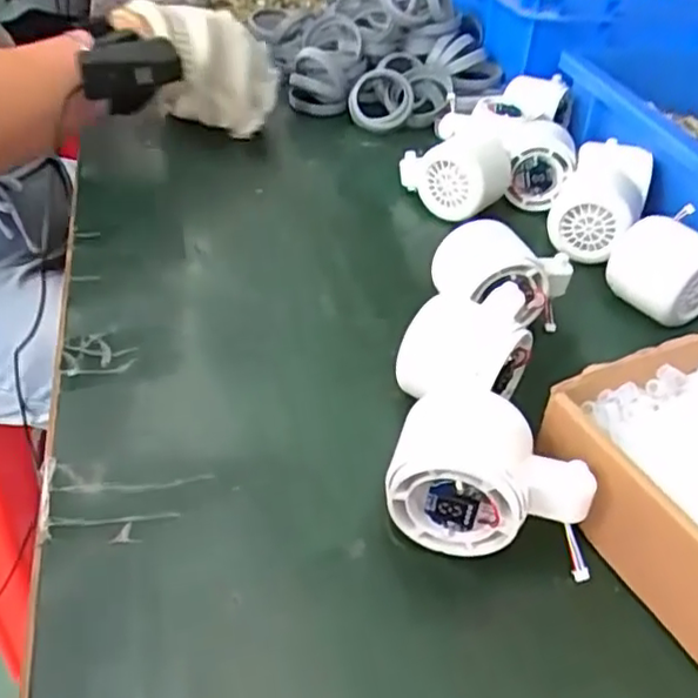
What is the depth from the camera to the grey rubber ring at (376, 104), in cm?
69.5
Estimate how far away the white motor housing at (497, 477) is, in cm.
31.8
